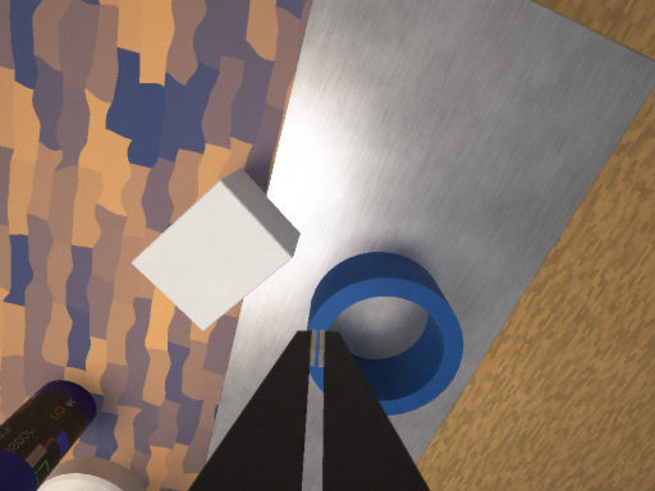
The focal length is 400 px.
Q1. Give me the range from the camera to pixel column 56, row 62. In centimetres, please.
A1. 25.1 centimetres or so.

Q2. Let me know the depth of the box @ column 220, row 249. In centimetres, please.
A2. It's about 23.2 centimetres away.

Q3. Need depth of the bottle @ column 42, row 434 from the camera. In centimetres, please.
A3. That's 28.0 centimetres.

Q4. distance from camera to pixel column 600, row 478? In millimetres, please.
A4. The camera is 1410 millimetres from pixel column 600, row 478.

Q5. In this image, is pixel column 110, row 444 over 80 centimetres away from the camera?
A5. no

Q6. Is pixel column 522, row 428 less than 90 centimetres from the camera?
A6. no

